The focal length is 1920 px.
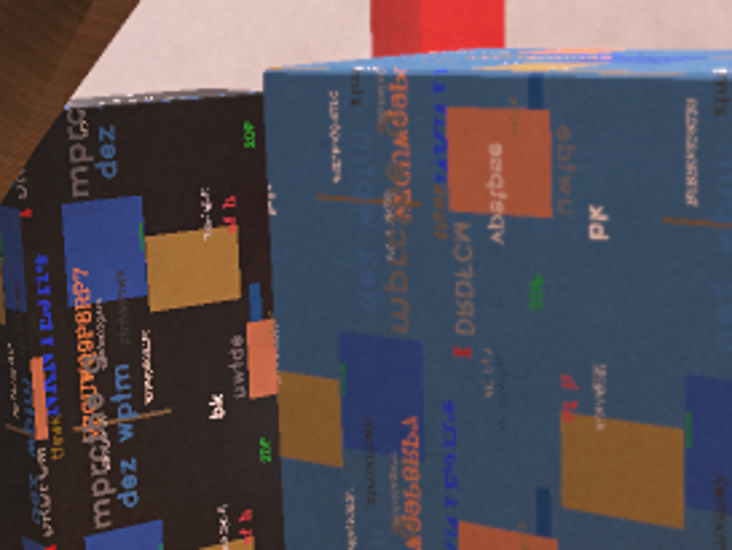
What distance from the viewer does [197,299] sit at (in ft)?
2.04

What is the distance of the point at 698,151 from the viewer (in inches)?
10.54

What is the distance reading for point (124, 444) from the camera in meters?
0.61

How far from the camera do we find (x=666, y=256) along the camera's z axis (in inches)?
10.77

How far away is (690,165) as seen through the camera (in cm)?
26.9

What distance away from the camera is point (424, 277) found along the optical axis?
0.30 m

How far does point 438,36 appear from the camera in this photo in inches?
66.90
